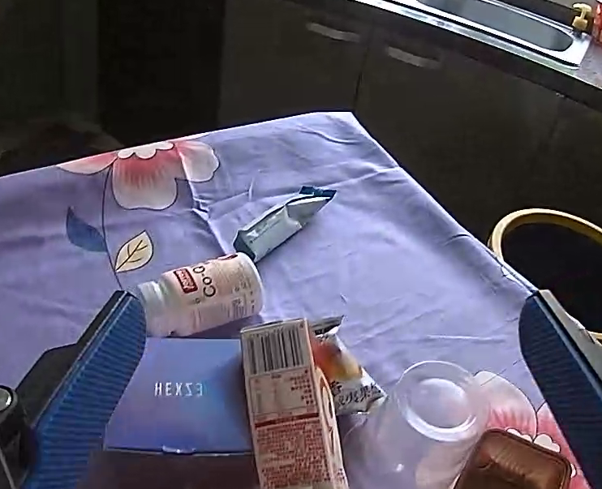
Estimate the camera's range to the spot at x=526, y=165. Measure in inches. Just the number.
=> 33.8
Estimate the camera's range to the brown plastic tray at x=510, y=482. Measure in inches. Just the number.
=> 11.1
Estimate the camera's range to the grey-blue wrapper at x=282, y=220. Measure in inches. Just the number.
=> 17.3
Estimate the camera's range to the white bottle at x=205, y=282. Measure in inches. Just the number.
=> 13.2
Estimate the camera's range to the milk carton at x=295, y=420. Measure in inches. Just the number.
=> 9.3
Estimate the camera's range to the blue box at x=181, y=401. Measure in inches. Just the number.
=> 9.9
